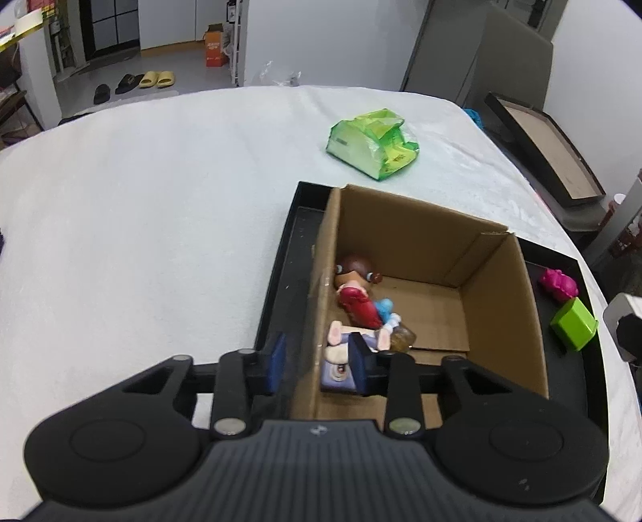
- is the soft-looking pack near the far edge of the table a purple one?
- it's actually green, not purple.
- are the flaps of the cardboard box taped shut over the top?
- no, the box is open and you can see inside it.
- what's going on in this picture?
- a black gripper is over a table with a white cover, facing an open cardboard box with small toys in it that sits in a black tray.
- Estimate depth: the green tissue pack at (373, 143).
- The green tissue pack at (373, 143) sits about 34.2 cm away.
